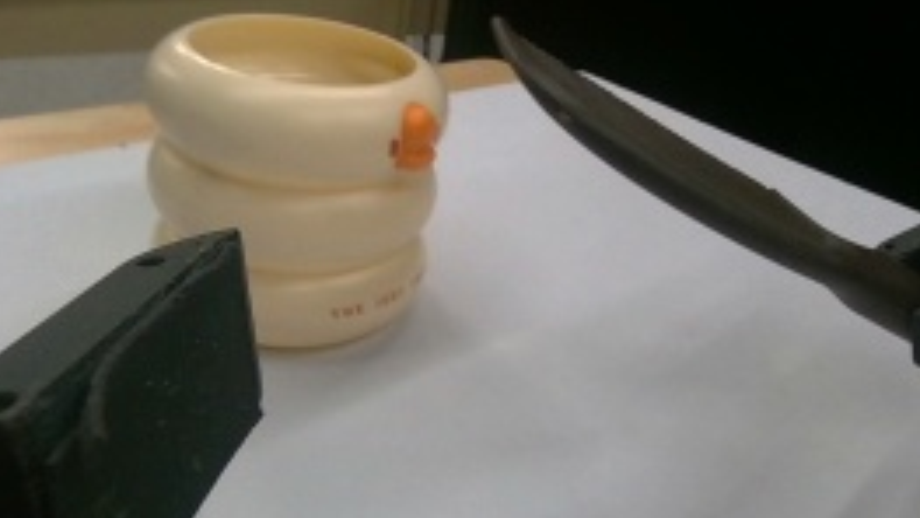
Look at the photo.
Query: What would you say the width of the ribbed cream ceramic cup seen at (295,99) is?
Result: 9.6 cm
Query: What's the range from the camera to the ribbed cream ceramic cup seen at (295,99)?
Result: 23.1 cm
